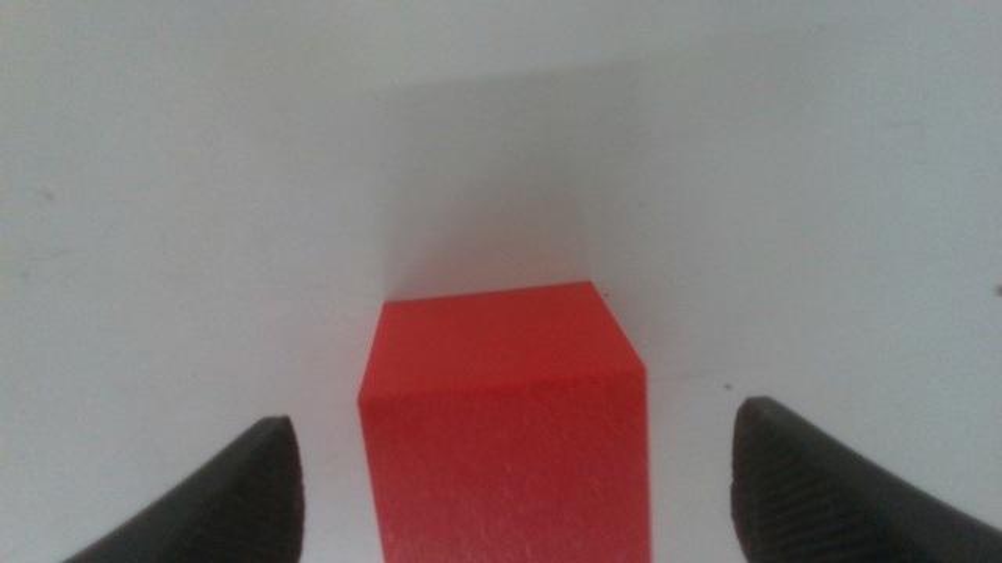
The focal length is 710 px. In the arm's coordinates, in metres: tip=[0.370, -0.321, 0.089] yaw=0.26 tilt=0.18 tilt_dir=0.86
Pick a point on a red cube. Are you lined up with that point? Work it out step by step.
Red cube: at (503, 396)
Going straight down, the gripper lands at: (521, 457)
Error right in the picture: about -0.002 m
Error up in the picture: about 0.012 m
Picture right, in the arm's axes = (cos(yaw), sin(yaw)) = (cos(0.26), sin(0.26)) = (0.966, 0.257)
Picture up, in the arm's axes = (-sin(yaw), cos(yaw)) = (-0.257, 0.966)
Move = error right * picture right + error up * picture up = -0.002 * (0.966, 0.257) + 0.012 * (-0.257, 0.966) = (-0.005, 0.011) m
New position = tip + move = (0.370, -0.321) + (-0.005, 0.011) = (0.365, -0.310) m
Distance to move = sqrt((-0.005)^2 + 0.011^2) = 0.012 m
Lined up (within 0.02 m)? 0.012 < 0.02, so yes
